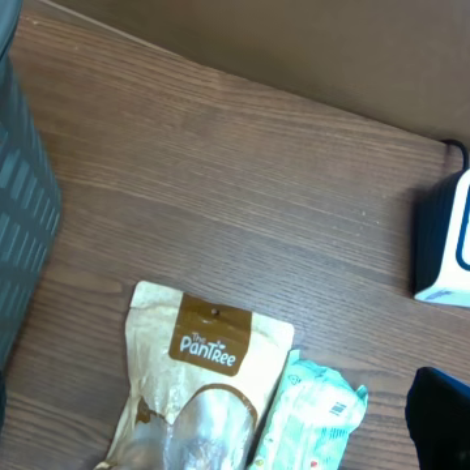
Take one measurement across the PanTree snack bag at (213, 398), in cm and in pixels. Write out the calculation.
Actual size: about 12.2 cm
Edge pixels: (130, 377), (264, 411)
Size in the image = sqrt((264 - 130)^2 + (411 - 377)^2) = 138 px
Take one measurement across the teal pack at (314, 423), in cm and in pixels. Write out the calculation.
Actual size: about 7.5 cm
Edge pixels: (271, 408), (348, 436)
Size in the image = sqrt((348 - 271)^2 + (436 - 408)^2) = 82 px
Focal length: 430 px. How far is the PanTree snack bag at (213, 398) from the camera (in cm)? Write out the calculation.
Depth = focal length * actual size / size in the image = 430 * 12.2 / 138 = 38.0 cm
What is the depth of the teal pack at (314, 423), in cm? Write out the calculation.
Depth = focal length * actual size / size in the image = 430 * 7.5 / 82 = 39.3 cm
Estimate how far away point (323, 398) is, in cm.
37.4
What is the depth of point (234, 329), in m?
0.384
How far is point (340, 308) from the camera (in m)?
0.415
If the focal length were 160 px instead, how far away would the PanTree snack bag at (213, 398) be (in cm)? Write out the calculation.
Depth = focal length * actual size / size in the image = 160 * 12.2 / 138 = 14.1 cm
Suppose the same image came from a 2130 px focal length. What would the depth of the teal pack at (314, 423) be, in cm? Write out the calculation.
Depth = focal length * actual size / size in the image = 2130 * 7.5 / 82 = 194.8 cm
